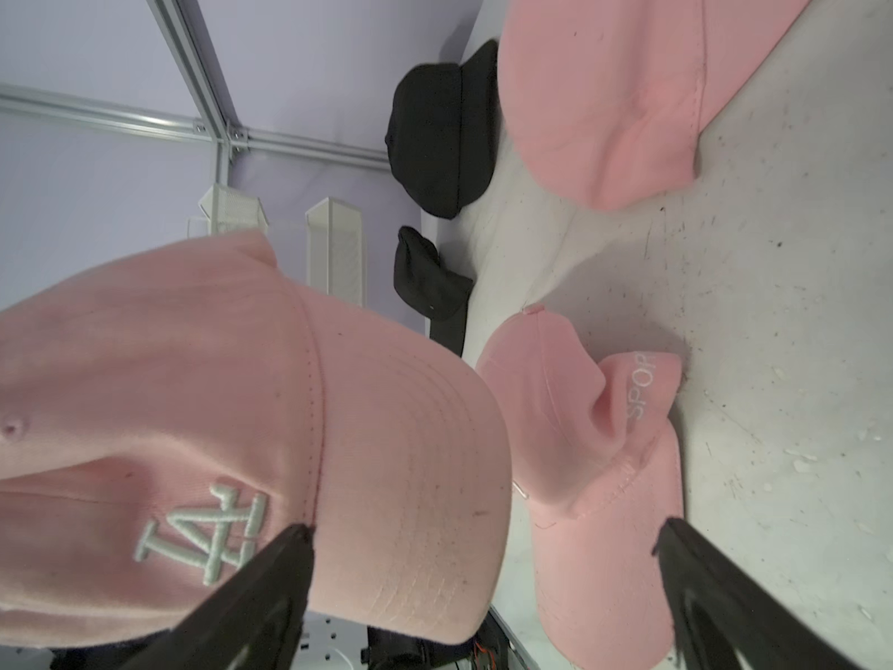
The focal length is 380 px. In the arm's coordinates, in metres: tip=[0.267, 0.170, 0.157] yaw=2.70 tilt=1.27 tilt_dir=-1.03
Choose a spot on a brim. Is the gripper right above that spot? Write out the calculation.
Brim: pixel (600, 596)
Going straight down, the gripper lands at: (837, 484)
Offset right in the picture ≈ -0.120 m
Offset up in the picture ≈ -0.095 m
Picture right, in the arm's axes = (cos(yaw), sin(yaw)) = (cos(2.70), sin(2.70)) = (-0.904, 0.427)
Picture up, in the arm's axes = (-sin(yaw), cos(yaw)) = (-0.427, -0.904)
Move = offset right × picture right + offset up × picture up = -0.120 × (-0.904, 0.427) + (-0.095) × (-0.427, -0.904) = (0.149, 0.035) m
Target = tip + move = (0.267, 0.170) + (0.149, 0.035) = (0.416, 0.205) m
Distance to move = √(0.149² + 0.035²) = 0.153 m
Lined up (within 0.02 m)? 0.153 ≥ 0.02, so no
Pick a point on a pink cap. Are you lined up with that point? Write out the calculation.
Pink cap: pixel (593, 438)
Going straight down, the gripper lands at: (837, 484)
Offset right in the picture ≈ -0.069 m
Offset up in the picture ≈ 0.008 m
Picture right, in the arm's axes = (cos(yaw), sin(yaw)) = (cos(2.70), sin(2.70)) = (-0.904, 0.427)
Picture up, in the arm's axes = (-sin(yaw), cos(yaw)) = (-0.427, -0.904)
Move = offset right × picture right + offset up × picture up = -0.069 × (-0.904, 0.427) + 0.008 × (-0.427, -0.904) = (0.059, -0.037) m
Target = tip + move = (0.267, 0.170) + (0.059, -0.037) = (0.326, 0.133) m
Distance to move = √(0.059² + (-0.037)²) = 0.070 m
Lined up (within 0.02 m)? 0.070 ≥ 0.02, so no
